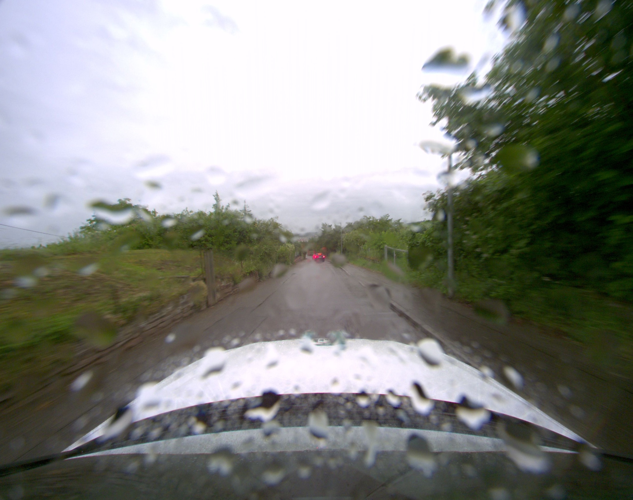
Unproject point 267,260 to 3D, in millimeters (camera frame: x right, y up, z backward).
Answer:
(-3075, -676, -13539)

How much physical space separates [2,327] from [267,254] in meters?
11.1

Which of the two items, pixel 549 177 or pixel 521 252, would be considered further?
pixel 521 252

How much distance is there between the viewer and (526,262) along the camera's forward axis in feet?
15.2

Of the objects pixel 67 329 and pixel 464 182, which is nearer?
pixel 67 329

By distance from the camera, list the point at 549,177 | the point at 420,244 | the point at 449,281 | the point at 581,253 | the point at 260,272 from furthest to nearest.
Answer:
the point at 260,272 > the point at 420,244 > the point at 449,281 > the point at 581,253 > the point at 549,177

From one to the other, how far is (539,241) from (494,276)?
1131mm

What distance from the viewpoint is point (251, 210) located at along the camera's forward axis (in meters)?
34.6

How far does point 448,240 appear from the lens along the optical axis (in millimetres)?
7697

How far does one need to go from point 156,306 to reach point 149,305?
0.70 ft

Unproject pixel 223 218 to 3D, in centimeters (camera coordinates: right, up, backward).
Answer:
(-551, 165, -1337)

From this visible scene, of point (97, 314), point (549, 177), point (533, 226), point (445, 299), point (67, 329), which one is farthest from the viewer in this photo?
point (445, 299)

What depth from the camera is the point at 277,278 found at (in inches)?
550

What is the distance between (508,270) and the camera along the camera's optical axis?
4452 millimetres

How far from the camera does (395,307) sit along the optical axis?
6001 mm

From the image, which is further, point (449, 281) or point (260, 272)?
point (260, 272)

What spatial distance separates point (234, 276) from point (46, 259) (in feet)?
19.2

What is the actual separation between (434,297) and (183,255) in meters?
11.0

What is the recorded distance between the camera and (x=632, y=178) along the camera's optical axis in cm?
237

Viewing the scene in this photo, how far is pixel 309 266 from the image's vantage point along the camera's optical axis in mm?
26704

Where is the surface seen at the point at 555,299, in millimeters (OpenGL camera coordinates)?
(3952, -852, -3982)

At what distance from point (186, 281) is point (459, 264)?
7.71 meters

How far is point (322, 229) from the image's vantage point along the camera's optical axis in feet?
224
